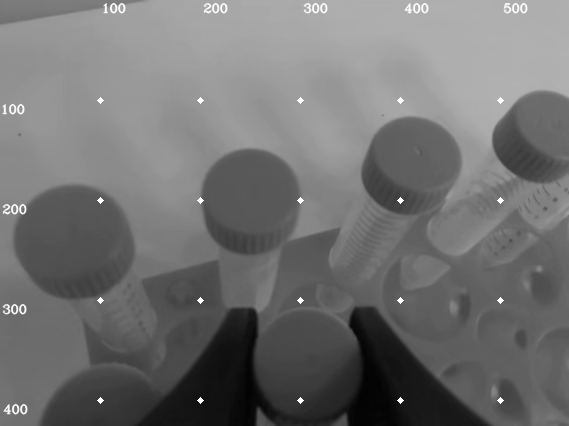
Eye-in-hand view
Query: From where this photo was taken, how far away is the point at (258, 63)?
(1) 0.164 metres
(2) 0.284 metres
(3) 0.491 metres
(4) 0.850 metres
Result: (2) 0.284 metres
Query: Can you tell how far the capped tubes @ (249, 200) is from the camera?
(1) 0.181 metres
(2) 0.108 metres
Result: (2) 0.108 metres
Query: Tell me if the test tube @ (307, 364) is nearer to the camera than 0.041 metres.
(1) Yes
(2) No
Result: (2) No
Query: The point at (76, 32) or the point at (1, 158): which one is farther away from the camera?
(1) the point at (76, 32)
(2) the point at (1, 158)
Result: (1) the point at (76, 32)
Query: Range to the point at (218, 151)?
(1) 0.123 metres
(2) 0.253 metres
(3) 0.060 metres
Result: (2) 0.253 metres
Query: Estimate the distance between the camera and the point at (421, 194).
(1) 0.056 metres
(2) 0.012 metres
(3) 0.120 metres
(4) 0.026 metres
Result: (3) 0.120 metres
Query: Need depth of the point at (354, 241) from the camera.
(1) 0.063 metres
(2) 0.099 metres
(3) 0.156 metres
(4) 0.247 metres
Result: (3) 0.156 metres
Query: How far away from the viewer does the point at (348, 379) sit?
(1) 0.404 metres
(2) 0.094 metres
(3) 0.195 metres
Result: (2) 0.094 metres
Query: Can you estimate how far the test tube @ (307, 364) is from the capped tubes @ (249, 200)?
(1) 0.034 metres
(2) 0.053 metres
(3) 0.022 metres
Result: (1) 0.034 metres
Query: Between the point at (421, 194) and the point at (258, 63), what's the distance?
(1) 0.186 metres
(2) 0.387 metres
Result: (1) 0.186 metres
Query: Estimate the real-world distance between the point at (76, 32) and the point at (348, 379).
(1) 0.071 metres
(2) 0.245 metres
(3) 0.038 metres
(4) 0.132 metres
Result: (2) 0.245 metres
